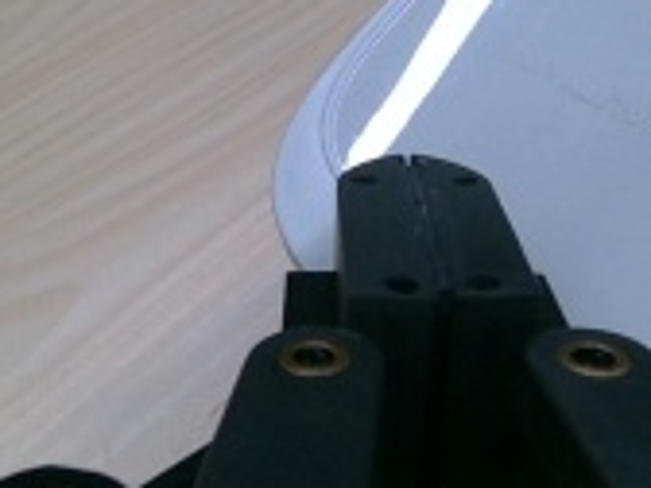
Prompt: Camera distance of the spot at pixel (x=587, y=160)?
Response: 11.8 cm from the camera.

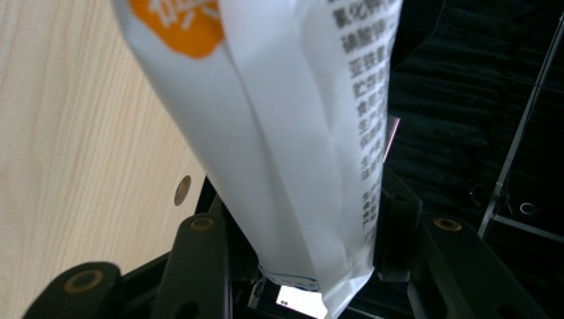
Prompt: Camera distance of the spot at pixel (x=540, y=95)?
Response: 243.7 cm from the camera.

